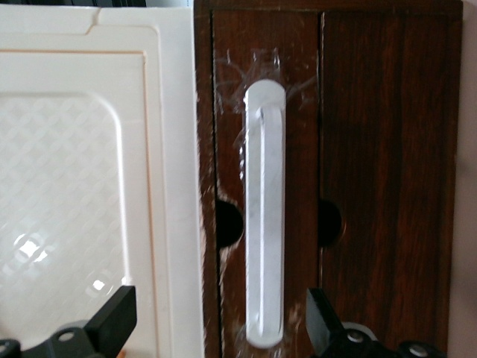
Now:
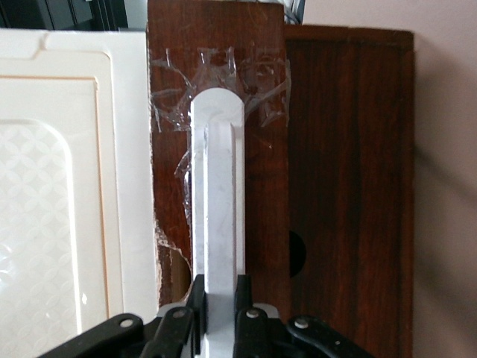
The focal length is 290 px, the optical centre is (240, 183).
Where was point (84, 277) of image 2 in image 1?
[132, 242]
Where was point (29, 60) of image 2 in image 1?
[84, 35]
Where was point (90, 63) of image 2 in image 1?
[139, 37]
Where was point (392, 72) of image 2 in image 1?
[438, 43]
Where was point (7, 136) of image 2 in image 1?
[63, 108]
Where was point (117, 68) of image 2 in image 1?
[164, 42]
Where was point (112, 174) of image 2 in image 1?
[159, 144]
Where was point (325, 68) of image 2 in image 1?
[369, 40]
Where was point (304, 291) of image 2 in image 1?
[342, 261]
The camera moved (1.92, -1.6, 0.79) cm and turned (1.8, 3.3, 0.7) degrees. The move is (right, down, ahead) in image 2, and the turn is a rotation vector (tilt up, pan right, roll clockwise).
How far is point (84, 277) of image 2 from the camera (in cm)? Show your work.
In image 1: (132, 242)
Lens distortion: small
Corrected for the turn = (132, 242) rotated by (-1.8, -3.3, -0.7) degrees = (113, 255)
Disparity in x = 113 − 84 = 29 px
Pixels from centre = 113 − 240 = -127 px
Depth = (focal length × move right − pixels from centre × move ahead) ÷ disparity = (290 × 1.92 − (-127) × 0.79) ÷ 29 = (556.8 − (-100.33)) ÷ 29 = 657.13 ÷ 29 = 22.7 cm
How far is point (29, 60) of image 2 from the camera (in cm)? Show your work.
In image 1: (84, 35)
Lens distortion: small
Corrected for the turn = (84, 35) rotated by (-1.8, -3.3, -0.7) degrees = (63, 44)
Disparity in x = 63 − 29 = 34 px
Pixels from centre = 63 − 240 = -177 px
Depth = (focal length × move right − pixels from centre × move ahead) ÷ disparity = (290 × 1.92 − (-177) × 0.79) ÷ 34 = (556.8 − (-139.83)) ÷ 34 = 696.63 ÷ 34 = 20.5 cm
